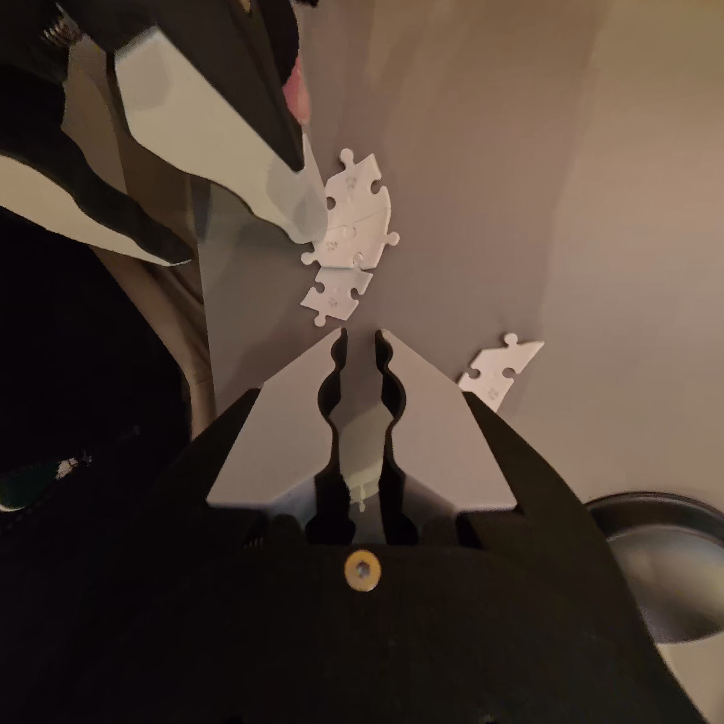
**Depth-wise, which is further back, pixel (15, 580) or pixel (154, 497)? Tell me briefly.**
Pixel (15, 580).

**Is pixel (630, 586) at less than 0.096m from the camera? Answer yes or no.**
No

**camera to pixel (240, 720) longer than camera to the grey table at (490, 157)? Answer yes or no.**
No

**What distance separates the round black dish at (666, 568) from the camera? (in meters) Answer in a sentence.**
It's roughly 0.144m from the lens.

